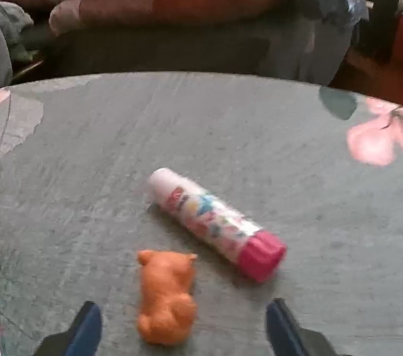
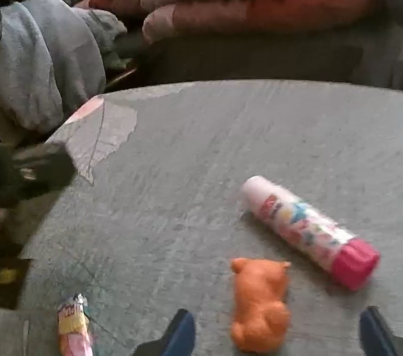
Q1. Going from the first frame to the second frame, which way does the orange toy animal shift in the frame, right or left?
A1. right

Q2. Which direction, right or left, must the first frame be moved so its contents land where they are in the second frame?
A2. right

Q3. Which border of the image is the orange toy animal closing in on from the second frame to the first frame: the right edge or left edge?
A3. left edge

